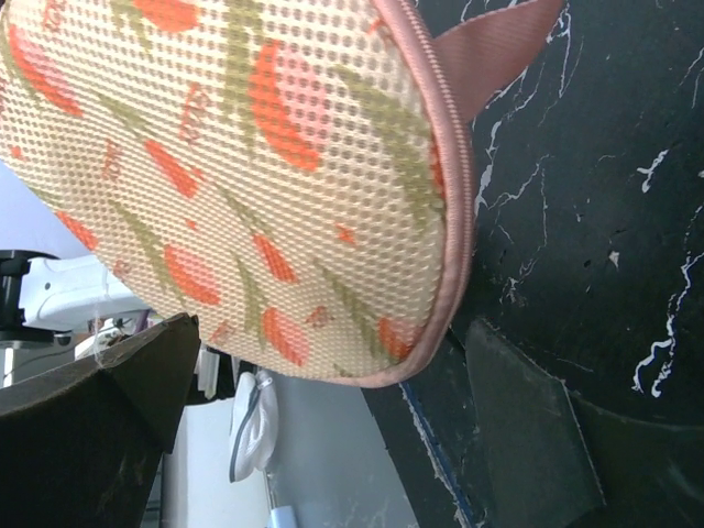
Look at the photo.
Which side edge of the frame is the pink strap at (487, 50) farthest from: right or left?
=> left
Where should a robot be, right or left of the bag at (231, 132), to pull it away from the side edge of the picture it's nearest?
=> right
